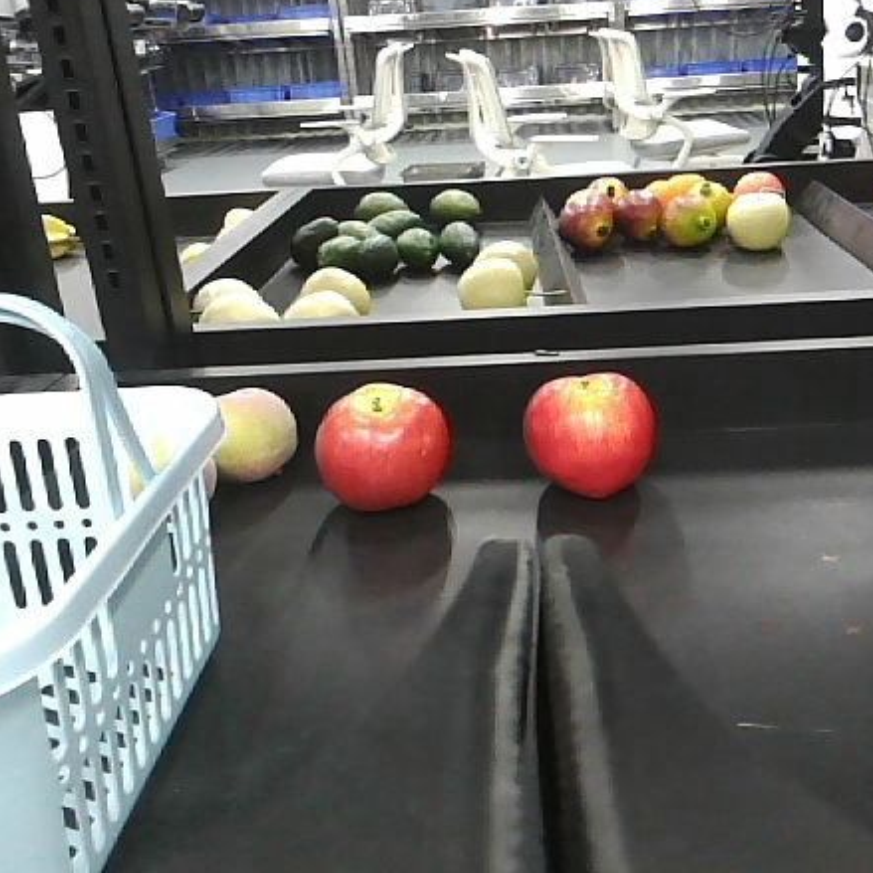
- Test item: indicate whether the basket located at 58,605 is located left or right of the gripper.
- left
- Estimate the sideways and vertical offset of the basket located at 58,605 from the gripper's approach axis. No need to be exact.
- 7 inches to the left; 6 inches down
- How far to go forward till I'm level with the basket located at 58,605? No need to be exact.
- 8 inches
